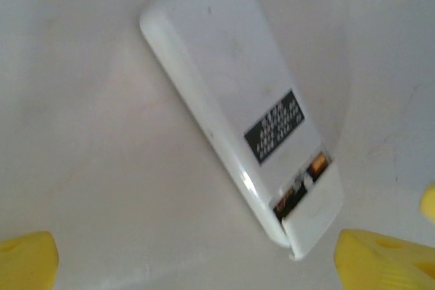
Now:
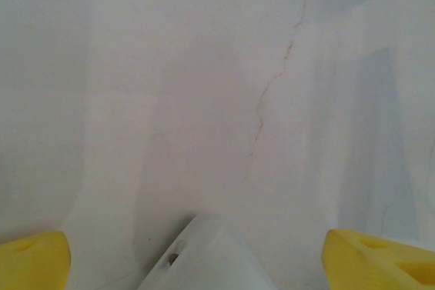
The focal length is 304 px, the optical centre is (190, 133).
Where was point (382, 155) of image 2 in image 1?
[423, 32]
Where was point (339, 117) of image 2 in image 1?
out of view
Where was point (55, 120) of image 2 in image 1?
out of view
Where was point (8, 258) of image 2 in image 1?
on the gripper
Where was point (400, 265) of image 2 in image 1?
on the gripper
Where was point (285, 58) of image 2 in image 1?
out of view
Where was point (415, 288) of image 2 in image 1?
on the gripper
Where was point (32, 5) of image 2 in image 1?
out of view
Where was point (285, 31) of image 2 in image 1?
out of view
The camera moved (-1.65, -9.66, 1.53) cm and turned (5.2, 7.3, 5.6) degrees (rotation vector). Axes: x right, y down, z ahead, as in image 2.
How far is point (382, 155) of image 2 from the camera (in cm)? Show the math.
Same point in image 1: (423, 32)
Lens distortion: small
Corrected for the turn = (423, 32) rotated by (-5.2, -7.3, -5.6) degrees = (353, 51)
Parallax in y = 51 - 155 = -104 px
Pixels from centre = 51 - 133 = -82 px
Depth = (focal length × move down - pixels from centre × move ahead) / parallax = (304 × (-9.66) - (-82) × 1.53) / (-104) = (-2936.64 - (-125.46)) / (-104) = -2811.18 / (-104) = 27.0 cm
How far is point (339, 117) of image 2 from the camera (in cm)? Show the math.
Same point in image 1: out of view, so can't triangulate
Depth ≈ 22.5 cm
